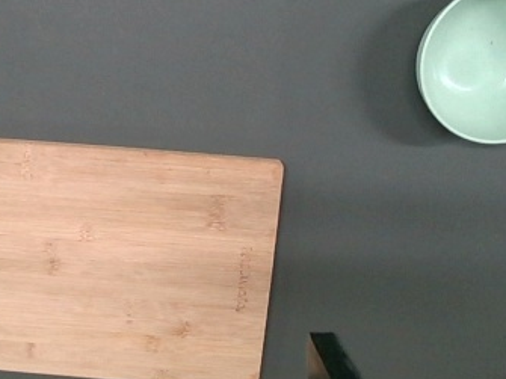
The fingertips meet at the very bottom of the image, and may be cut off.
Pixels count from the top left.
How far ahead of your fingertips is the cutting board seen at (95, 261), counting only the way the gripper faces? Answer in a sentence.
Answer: Counting only the direction the gripper points, the cutting board seen at (95, 261) is ahead of the jaw tips by 16 in.
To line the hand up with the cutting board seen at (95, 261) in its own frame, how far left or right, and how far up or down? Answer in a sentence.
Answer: Aligning the claw with the cutting board seen at (95, 261) in the gripper's frame takes 3 in to the left and 3 in down.
